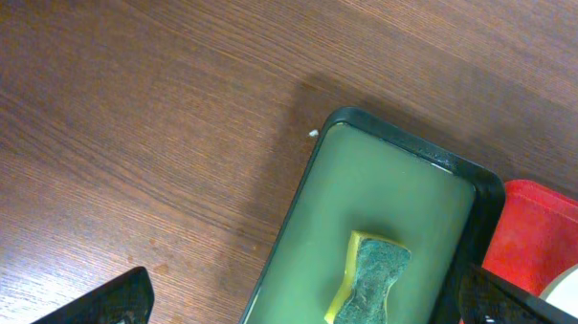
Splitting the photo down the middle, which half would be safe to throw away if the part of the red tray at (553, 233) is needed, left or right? Left
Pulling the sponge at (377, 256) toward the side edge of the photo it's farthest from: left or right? Left
